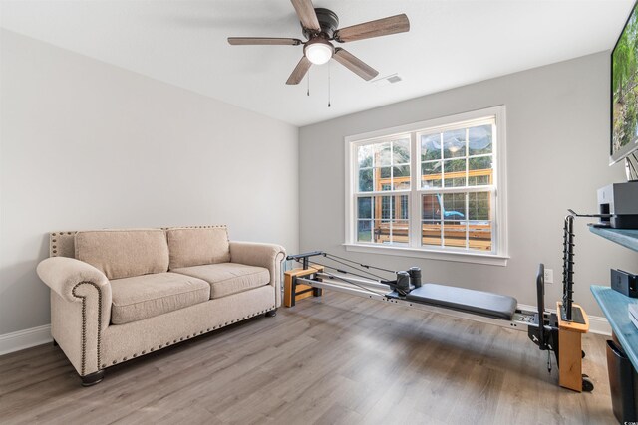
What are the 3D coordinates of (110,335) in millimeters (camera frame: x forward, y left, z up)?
(1768, 1300, -769)

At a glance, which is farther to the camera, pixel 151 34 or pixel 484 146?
pixel 484 146

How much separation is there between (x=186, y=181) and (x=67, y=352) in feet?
6.20

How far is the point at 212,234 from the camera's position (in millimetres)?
3127

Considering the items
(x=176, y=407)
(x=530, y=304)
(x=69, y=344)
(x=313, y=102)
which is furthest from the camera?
(x=313, y=102)

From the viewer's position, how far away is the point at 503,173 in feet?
9.55

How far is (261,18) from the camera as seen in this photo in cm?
206

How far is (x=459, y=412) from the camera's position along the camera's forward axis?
4.87 ft

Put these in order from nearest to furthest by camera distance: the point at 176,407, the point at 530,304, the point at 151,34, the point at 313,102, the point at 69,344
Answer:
1. the point at 176,407
2. the point at 69,344
3. the point at 151,34
4. the point at 530,304
5. the point at 313,102

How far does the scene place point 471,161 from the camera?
3.19 metres

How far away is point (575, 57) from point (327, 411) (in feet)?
11.4

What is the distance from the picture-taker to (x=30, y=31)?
2.20 m

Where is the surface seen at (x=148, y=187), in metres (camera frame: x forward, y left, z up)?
(2.94, 1.77, 0.26)

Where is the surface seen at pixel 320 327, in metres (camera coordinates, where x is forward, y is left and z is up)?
(2.55, -0.01, -1.04)

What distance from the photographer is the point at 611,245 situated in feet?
7.91

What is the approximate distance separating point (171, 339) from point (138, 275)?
710mm

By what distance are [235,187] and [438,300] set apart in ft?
9.02

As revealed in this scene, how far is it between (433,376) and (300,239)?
3094 mm

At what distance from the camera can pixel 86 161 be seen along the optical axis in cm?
254

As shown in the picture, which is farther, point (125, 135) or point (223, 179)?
point (223, 179)

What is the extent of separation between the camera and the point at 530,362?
1.95 meters

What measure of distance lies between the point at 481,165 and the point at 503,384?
7.24 ft
